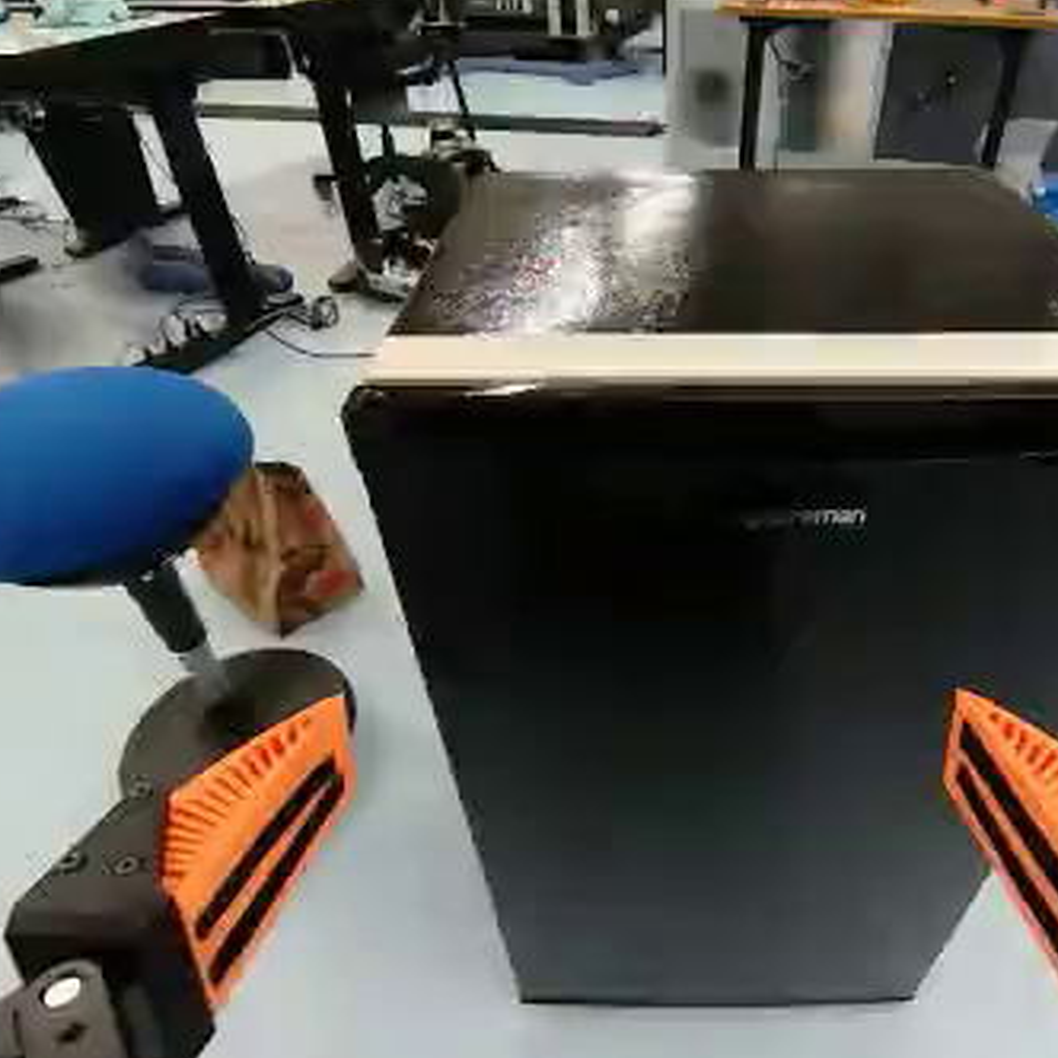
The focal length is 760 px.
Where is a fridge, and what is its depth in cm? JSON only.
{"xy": [744, 683], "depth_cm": 50.2}
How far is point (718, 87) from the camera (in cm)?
307.3
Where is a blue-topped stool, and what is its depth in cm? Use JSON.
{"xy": [68, 470], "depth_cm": 68.4}
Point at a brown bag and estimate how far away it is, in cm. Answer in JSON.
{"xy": [282, 556], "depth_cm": 123.5}
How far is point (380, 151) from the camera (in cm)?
301.3
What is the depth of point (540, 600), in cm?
45.2
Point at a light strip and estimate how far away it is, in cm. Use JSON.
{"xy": [775, 355], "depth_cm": 41.6}
